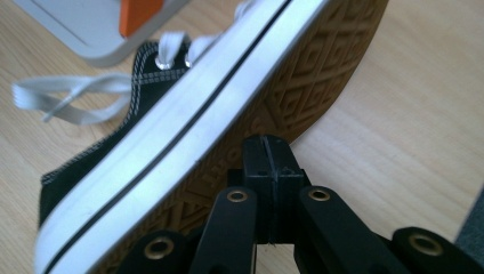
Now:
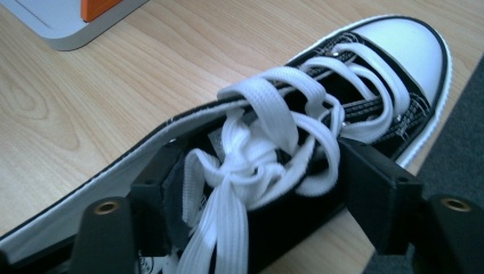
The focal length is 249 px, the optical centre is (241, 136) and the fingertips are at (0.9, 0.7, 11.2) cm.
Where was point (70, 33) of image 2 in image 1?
[108, 50]
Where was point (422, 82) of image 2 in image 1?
out of view
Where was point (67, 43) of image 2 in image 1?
[105, 61]
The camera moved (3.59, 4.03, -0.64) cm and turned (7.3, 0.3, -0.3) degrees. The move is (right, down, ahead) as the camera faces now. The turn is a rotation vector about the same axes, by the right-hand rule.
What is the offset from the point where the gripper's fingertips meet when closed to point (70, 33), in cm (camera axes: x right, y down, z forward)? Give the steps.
In image 1: (108, 50)
Lens distortion: small
Without the rotation = (108, 50) rotated by (-7.3, -0.3, 0.3) degrees = (111, 83)
Parallax in y = 83 - 33 = 50 px
Pixels from centre = 83 - 136 = -53 px
Depth = (focal length * move down - pixels from centre * move ahead) / parallax = (249 * 4.03 - (-53) * (-0.64)) / 50 = (1003.47 - 33.92) / 50 = 969.55 / 50 = 19.4 cm
Right of the camera ~ -13.5 cm
Down from the camera ~ -8.1 cm
Offset = (right, down, depth) - fingertips = (-13.5, -8.1, 19.4) - (0.9, 0.7, 11.2) = (-14.4, -8.8, 8.2) cm
Between the fingers? no
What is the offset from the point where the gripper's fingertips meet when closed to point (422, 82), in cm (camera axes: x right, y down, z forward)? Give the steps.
In image 1: out of view, so can't triangulate
Estimated depth ~ 13.1 cm
Right of the camera = (x - centre x) * depth / focal length = (422 - 241) * 13.1 / 249 = 9.5 cm
Down from the camera = (y - centre y) * depth / focal length = (82 - 136) * 13.1 / 249 = -2.8 cm
Offset = (right, down, depth) - fingertips = (9.5, -2.8, 13.1) - (0.9, 0.7, 11.2) = (8.6, -3.5, 1.9) cm
Between the fingers? no
